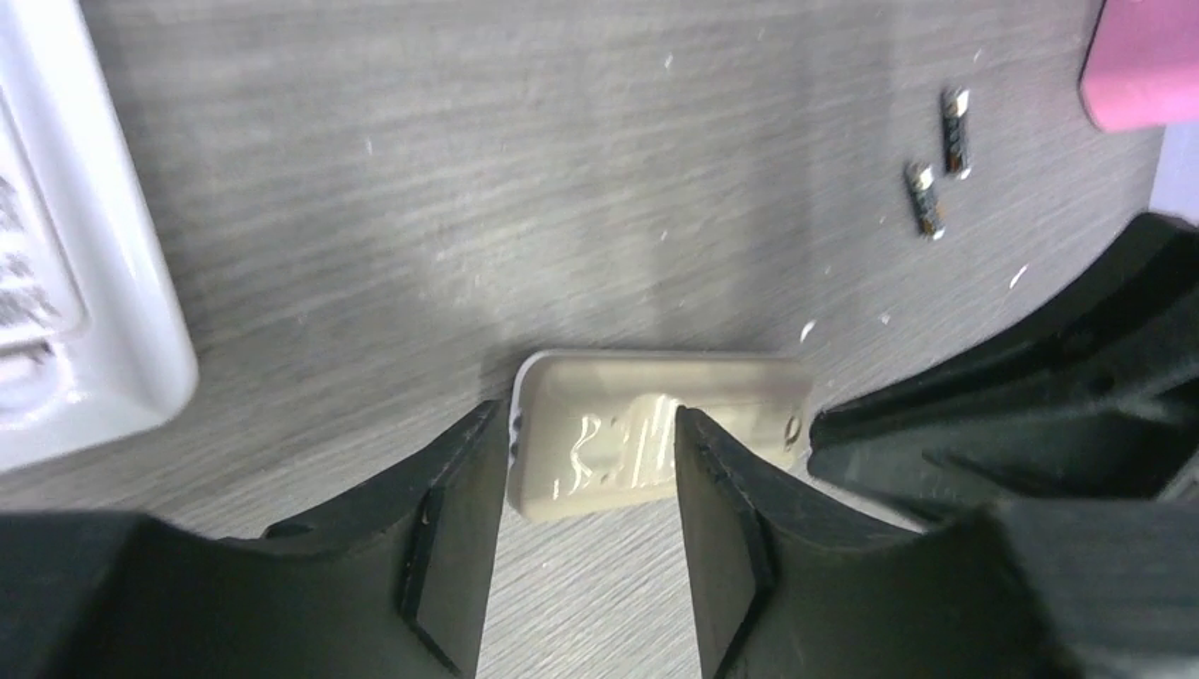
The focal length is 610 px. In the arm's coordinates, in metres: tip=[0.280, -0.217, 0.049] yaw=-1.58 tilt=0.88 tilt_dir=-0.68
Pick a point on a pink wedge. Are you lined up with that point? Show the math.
Pink wedge: pixel (1145, 57)
Going straight down, the gripper lands at: (538, 394)
Gap right in the picture ≈ 0.413 m
Gap up in the picture ≈ 0.138 m
Picture right, in the arm's axes = (cos(yaw), sin(yaw)) = (cos(-1.58), sin(-1.58)) = (-0.009, -1.000)
Picture up, in the arm's axes = (-sin(yaw), cos(yaw)) = (1.000, -0.009)
Move = gap right × picture right + gap up × picture up = 0.413 × (-0.009, -1.000) + 0.138 × (1.000, -0.009) = (0.134, -0.414) m
Goal = tip + move = (0.280, -0.217) + (0.134, -0.414) = (0.414, -0.631) m
Distance to move = √(0.134² + (-0.414)²) = 0.435 m
Lined up (within 0.02 m)? 0.435 ≥ 0.02, so no
